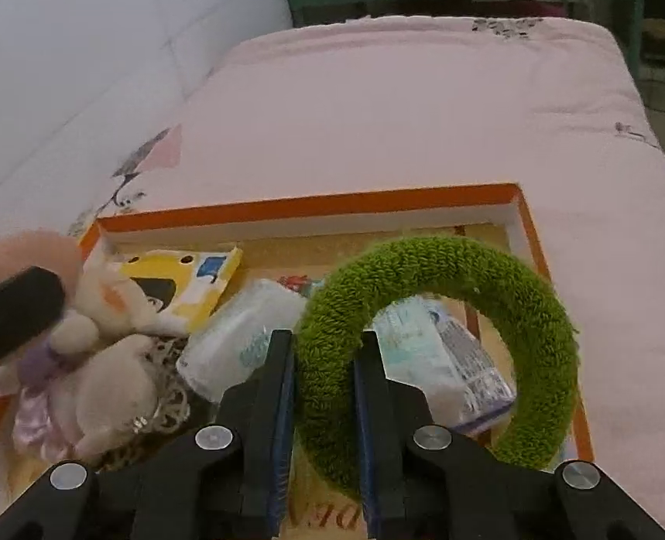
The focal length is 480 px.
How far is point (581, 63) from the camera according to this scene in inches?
17.57

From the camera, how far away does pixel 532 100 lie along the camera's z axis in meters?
0.407

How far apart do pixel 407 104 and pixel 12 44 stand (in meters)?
0.379

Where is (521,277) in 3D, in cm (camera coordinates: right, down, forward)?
(4.6, 0.3, 11.2)

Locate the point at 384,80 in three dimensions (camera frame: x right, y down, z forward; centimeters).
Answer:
(5.6, -20.0, 47.7)

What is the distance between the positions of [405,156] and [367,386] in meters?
0.300

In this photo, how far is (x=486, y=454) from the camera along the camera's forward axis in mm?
78

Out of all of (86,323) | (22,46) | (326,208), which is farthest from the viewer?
(22,46)

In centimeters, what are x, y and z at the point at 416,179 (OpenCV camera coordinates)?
(6.2, -6.7, 34.8)

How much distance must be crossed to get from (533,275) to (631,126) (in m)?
0.356

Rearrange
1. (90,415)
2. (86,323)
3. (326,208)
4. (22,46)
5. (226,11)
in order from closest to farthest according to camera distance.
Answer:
1. (90,415)
2. (86,323)
3. (326,208)
4. (22,46)
5. (226,11)

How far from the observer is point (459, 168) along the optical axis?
350mm

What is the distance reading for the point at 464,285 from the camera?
0.366 ft

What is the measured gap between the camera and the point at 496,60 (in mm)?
471

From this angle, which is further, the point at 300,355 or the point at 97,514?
the point at 300,355

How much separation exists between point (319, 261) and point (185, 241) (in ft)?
0.325

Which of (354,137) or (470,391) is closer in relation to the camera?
(470,391)

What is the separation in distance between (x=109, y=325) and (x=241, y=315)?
0.265 ft

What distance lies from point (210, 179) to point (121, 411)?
258 mm

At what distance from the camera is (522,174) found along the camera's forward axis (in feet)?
1.093

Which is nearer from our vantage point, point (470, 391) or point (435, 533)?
point (435, 533)

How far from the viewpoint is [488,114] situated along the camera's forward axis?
1.315ft

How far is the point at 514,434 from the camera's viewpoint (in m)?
0.107
